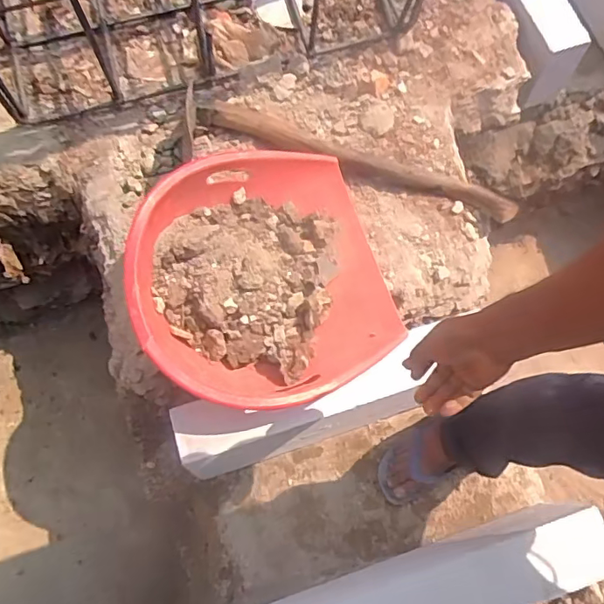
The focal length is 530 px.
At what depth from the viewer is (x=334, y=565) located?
3.404ft

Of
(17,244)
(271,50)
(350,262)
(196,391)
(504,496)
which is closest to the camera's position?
(196,391)

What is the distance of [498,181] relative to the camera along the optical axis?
1.59m

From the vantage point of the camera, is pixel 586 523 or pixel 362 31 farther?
pixel 362 31

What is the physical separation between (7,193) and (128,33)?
0.47m

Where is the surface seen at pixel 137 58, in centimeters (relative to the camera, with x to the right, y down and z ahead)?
(-38.0, -56.4, 121.9)

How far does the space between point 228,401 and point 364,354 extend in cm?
24.5

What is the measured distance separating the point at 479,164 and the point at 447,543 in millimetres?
1030

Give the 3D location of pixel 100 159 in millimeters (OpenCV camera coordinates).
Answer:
(-428, -303, 1120)

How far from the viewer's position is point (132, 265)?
816 millimetres

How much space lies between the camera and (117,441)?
1.76m

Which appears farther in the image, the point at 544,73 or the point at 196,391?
the point at 544,73

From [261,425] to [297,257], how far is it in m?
0.30

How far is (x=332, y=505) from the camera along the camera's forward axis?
1074mm

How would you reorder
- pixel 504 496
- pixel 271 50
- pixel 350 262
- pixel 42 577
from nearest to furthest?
pixel 350 262
pixel 504 496
pixel 271 50
pixel 42 577

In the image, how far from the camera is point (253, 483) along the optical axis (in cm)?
108.9

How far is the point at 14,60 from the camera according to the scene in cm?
118.1

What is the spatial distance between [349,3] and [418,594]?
50.19 inches

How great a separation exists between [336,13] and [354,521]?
3.795ft

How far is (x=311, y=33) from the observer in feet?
4.08

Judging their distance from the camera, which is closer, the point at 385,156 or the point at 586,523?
the point at 586,523

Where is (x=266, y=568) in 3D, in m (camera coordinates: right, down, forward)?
(-0.070, 0.523, 1.033)

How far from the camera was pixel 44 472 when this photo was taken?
1739 mm
